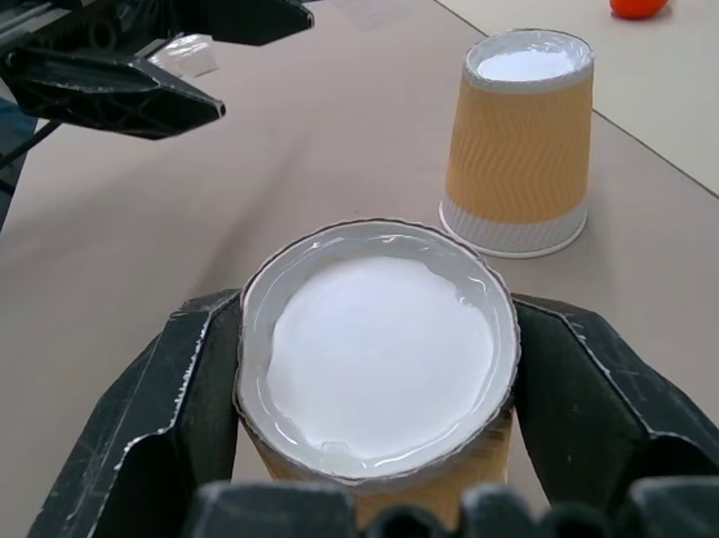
Operator: What depth would a depth sensor at the camera report for the point at column 209, row 336?
Robot: about 8.0 cm
Operator: Kindly provide the distance between the point at column 526, row 310 and the point at column 405, row 257.
Robot: about 2.7 cm
Operator: Which is farther out, the point at column 575, row 287 or the point at column 404, row 337?
Robot: the point at column 575, row 287
